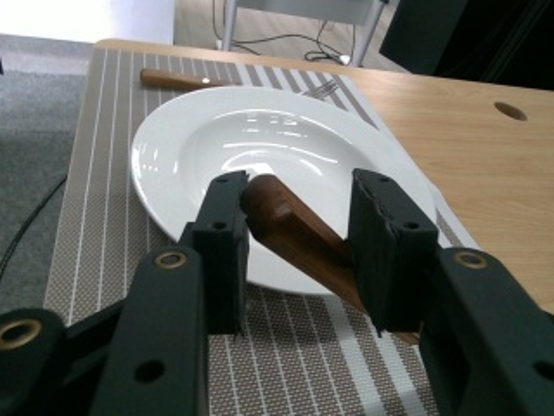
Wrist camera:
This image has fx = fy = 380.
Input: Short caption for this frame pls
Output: Gripper holding wooden handle at table setting
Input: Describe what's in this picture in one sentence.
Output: A black gripper holds a wooden-handled object in front of a white plate on a striped placemat, with a fork lying behind the plate on a wooden table.
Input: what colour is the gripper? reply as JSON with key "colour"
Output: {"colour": "black"}
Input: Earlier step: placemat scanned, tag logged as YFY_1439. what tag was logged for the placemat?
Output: YFY_1439
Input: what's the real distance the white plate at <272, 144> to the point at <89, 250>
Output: Approximately 16.5 cm
